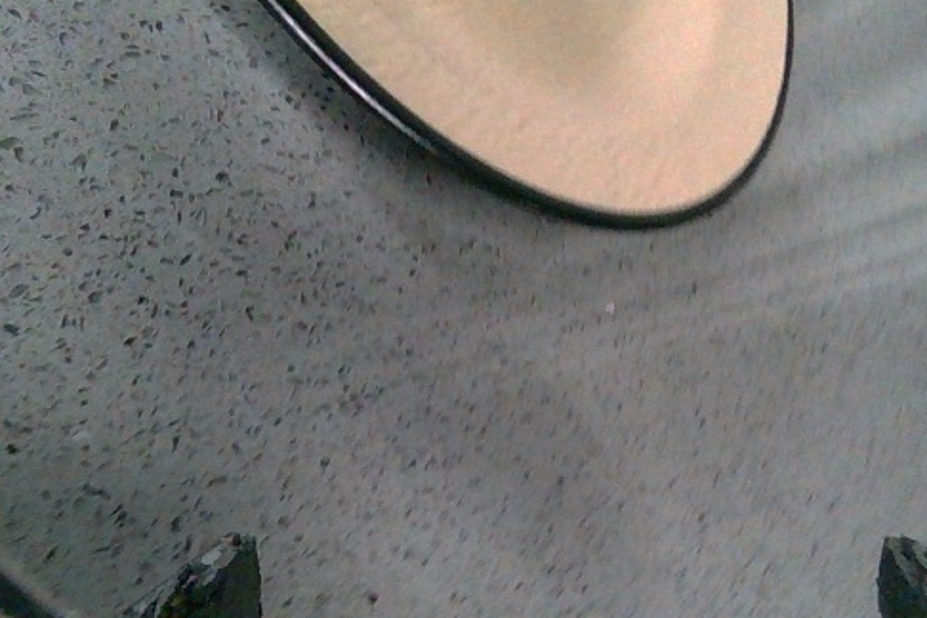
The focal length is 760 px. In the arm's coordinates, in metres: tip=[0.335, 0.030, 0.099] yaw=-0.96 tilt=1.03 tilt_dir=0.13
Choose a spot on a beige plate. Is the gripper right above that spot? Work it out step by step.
Beige plate: pixel (599, 65)
Going straight down, the gripper lands at: (275, 592)
Error right in the image ~ 0.070 m
Error up in the image ~ 0.160 m
Image right, in the arm's axes = (cos(yaw), sin(yaw)) = (cos(-0.96), sin(-0.96)) = (0.574, -0.819)
Image up, in the arm's axes = (-sin(yaw), cos(yaw)) = (0.819, 0.574)
Move = error right * image right + error up * image up = 0.070 * (0.574, -0.819) + 0.160 * (0.819, 0.574) = (0.171, 0.035) m
Target = tip + move = (0.335, 0.030) + (0.171, 0.035) = (0.506, 0.065) m
Length of the move = sqrt(0.171**2 + 0.035**2) = 0.175 m
Lined up (within 0.02 m)? 0.175 >= 0.02, so no
